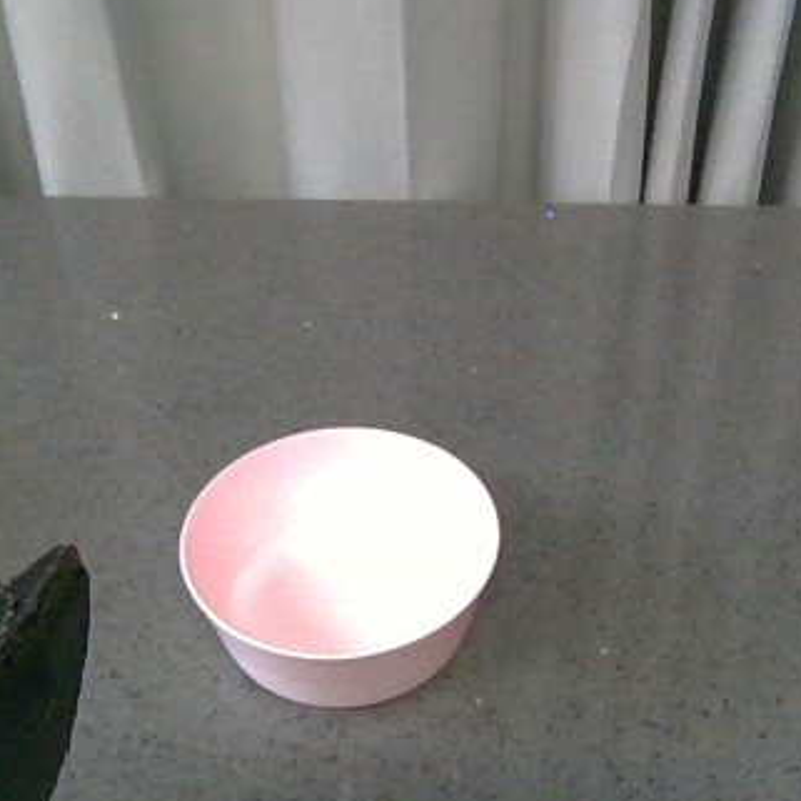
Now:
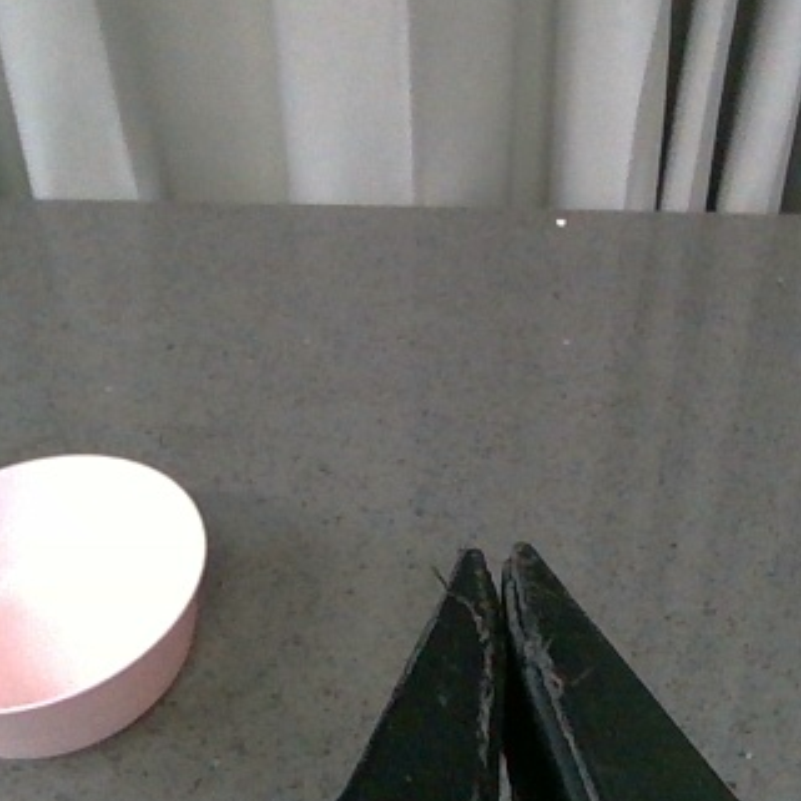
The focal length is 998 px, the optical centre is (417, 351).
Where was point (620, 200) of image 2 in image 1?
[605, 194]
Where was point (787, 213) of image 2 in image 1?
[764, 204]
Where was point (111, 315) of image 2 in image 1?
[121, 303]
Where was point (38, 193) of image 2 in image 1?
[49, 190]
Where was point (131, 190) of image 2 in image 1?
[137, 187]
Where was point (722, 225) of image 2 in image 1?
[703, 216]
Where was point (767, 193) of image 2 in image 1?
[745, 186]
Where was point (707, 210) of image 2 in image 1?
[688, 202]
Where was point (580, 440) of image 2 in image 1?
[566, 412]
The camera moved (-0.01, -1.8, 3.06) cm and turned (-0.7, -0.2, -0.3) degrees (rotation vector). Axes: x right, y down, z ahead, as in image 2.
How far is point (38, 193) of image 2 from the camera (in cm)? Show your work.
Match in image 1: (49, 190)
Lens distortion: small
Corrected for the turn = (49, 190) rotated by (0.7, 0.2, 0.3) degrees = (53, 176)
Parallax in y = 176 - 193 = -17 px
Pixels from centre = 176 - 351 = -175 px
Depth = (focal length * move down - pixels from centre * move ahead) / parallax = (998 * (-1.8) - (-175) * 3.06) / (-17) = (-1796.4 - (-535.5)) / (-17) = -1260.9 / (-17) = 74.2 cm
